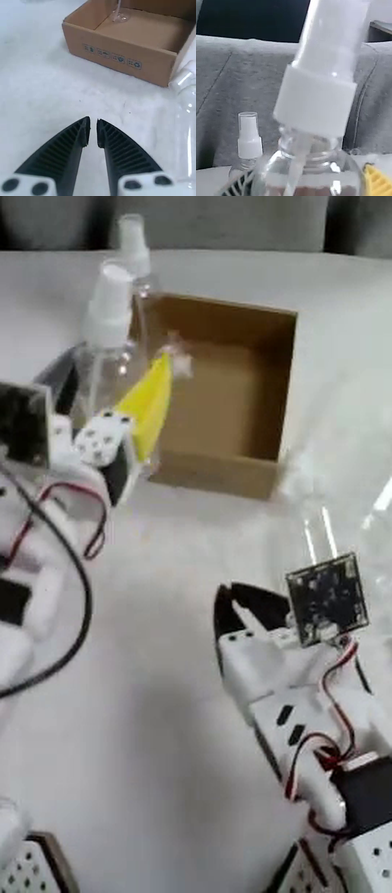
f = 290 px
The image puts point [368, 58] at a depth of 44.2 cm.
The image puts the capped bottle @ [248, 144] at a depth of 27.7 cm.
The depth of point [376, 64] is 45.4 cm.
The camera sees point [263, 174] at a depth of 10.3 cm.
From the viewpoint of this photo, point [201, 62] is 39.1 cm away.
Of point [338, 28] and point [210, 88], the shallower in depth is point [338, 28].
